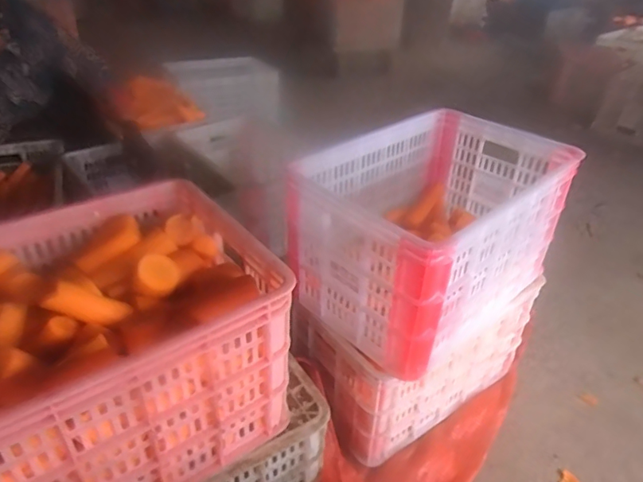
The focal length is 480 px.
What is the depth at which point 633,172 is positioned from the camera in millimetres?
2096

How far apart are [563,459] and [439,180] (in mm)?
648

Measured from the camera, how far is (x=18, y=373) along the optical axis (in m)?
0.49

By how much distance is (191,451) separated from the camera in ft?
2.03

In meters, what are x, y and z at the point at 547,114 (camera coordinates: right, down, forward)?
(1.151, -0.646, 2.452)

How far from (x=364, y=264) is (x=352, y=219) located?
0.08 metres

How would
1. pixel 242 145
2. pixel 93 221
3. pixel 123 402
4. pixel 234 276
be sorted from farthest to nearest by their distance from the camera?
pixel 242 145
pixel 93 221
pixel 234 276
pixel 123 402

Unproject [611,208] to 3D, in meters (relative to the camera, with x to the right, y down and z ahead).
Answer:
(1.111, -0.123, 1.846)

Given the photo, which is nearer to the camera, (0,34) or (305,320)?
(305,320)

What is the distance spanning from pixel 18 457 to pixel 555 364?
114.0cm

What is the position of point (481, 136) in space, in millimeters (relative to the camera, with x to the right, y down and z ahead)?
(350, -229, 1054)

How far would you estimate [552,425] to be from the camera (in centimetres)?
106.7

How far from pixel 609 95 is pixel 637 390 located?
1.58 meters

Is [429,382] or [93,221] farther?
[429,382]

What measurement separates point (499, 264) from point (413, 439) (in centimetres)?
42.6

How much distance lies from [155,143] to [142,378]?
1.18 meters

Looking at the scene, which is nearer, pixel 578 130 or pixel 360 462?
pixel 360 462

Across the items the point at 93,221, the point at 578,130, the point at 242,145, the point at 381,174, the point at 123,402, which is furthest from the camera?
the point at 578,130

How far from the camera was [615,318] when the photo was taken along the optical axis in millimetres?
1334

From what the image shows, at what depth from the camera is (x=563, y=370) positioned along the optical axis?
3.872 feet

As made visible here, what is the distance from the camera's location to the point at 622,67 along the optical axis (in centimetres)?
217.4

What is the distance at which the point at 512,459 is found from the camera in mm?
993

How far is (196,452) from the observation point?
0.63 meters
